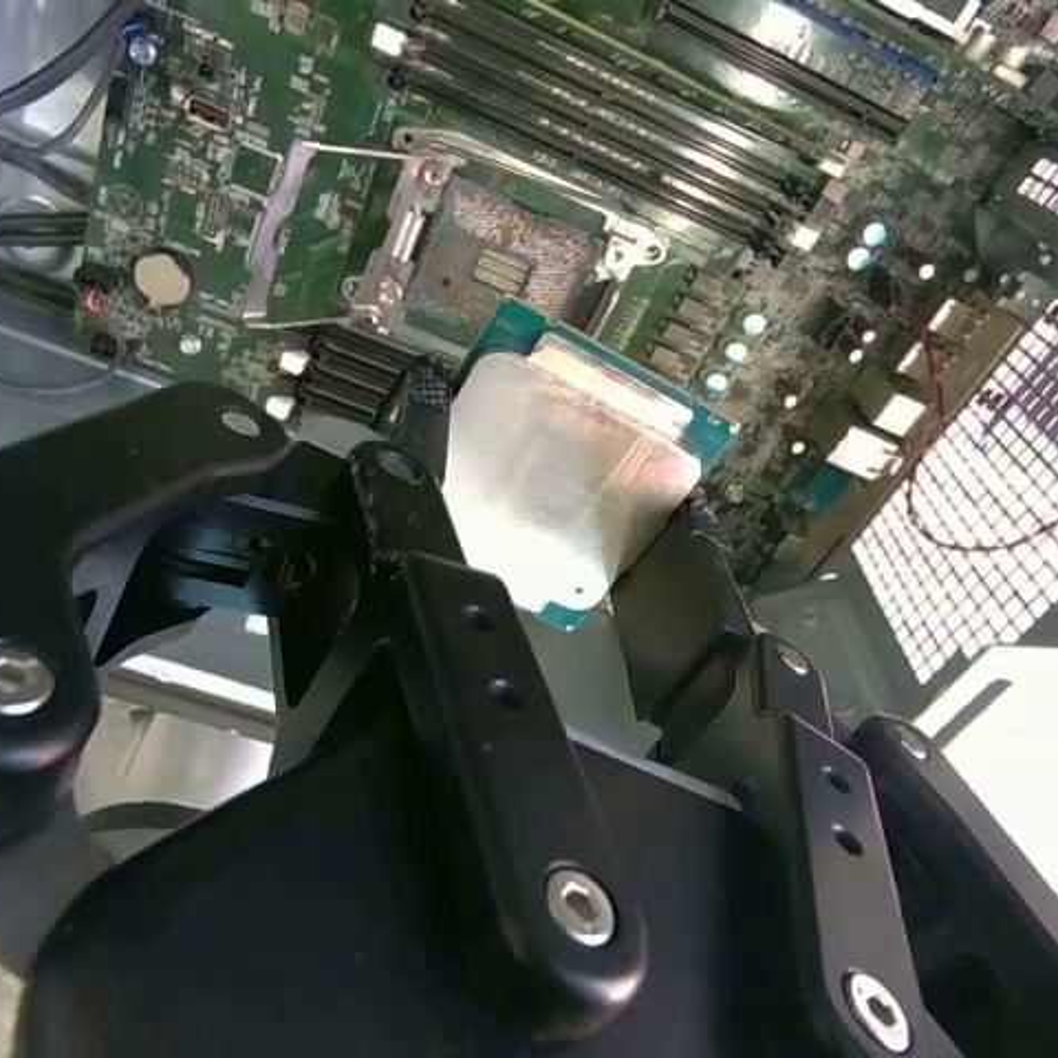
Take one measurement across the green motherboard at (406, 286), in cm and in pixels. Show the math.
True size ≈ 32.2 cm
Opposite edges: (84, 286), (988, 286)
Apparent size = 988 - 84 = 904 px
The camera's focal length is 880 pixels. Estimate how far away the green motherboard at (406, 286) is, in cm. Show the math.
Distance from the camera = focal length · true size / apparent size = 880 · 32.2 / 904 = 31.3 cm
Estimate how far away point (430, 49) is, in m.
0.27
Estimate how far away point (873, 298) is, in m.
0.32
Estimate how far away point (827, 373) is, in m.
0.34
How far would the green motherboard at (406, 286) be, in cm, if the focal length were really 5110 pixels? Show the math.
Distance from the camera = focal length · true size / apparent size = 5110 · 32.2 / 904 = 182.0 cm
